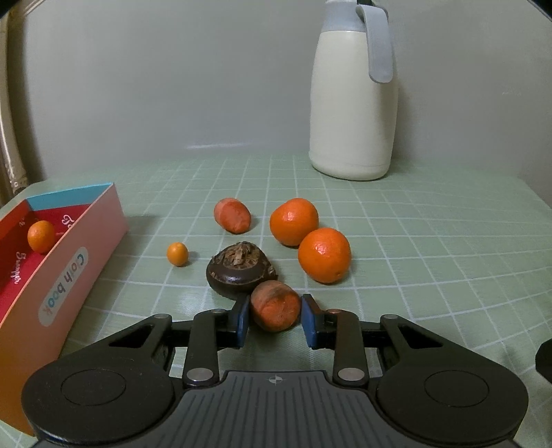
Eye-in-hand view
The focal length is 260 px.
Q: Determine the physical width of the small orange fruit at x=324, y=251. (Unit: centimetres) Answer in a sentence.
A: The width across the small orange fruit at x=324, y=251 works out to 3.9 centimetres.
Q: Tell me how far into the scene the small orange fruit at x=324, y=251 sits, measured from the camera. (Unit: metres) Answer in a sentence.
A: The small orange fruit at x=324, y=251 appears at a camera distance of 0.171 metres.
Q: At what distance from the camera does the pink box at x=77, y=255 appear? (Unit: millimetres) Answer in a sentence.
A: The depth of the pink box at x=77, y=255 is 161 millimetres.
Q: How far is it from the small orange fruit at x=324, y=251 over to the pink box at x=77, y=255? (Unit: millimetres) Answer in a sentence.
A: The small orange fruit at x=324, y=251 and the pink box at x=77, y=255 sit about 191 millimetres from each other.
